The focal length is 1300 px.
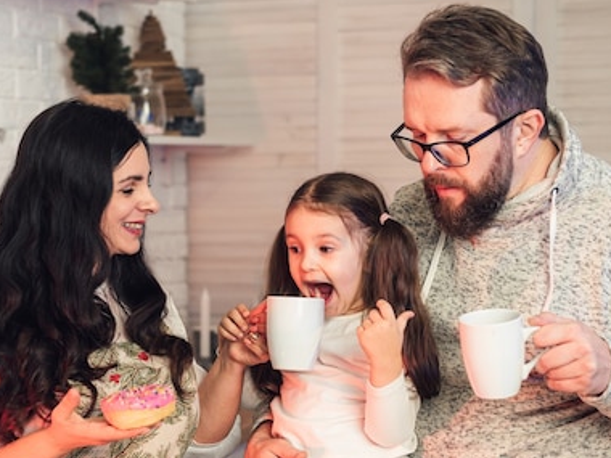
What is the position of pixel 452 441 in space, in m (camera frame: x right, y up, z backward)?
(0.24, -0.35, -2.15)

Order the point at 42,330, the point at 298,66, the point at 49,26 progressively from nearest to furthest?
the point at 42,330, the point at 49,26, the point at 298,66

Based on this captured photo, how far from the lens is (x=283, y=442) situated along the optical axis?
6.94 feet

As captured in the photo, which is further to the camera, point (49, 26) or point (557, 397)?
point (49, 26)

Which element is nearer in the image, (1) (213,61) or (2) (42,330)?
(2) (42,330)

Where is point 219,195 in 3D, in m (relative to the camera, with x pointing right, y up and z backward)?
(-0.27, 0.10, -4.01)

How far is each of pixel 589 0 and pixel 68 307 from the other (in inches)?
81.8

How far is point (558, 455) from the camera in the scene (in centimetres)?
207

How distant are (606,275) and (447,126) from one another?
0.34 metres

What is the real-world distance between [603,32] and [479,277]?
165cm

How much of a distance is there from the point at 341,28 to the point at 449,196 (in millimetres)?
1797

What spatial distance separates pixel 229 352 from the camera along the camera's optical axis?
2231mm

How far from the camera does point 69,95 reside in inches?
133

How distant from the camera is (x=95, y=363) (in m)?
2.10

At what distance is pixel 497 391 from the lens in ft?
5.81

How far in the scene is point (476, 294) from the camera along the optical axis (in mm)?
2185

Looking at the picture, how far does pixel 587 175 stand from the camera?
215 cm

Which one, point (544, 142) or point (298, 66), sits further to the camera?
point (298, 66)

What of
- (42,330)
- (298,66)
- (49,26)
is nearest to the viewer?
(42,330)

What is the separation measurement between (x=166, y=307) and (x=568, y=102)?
5.78 ft

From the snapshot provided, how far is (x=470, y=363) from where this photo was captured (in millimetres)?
1777

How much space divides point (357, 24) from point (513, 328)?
220 centimetres

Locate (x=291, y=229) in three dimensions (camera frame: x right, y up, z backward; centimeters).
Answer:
(-2, 0, -221)
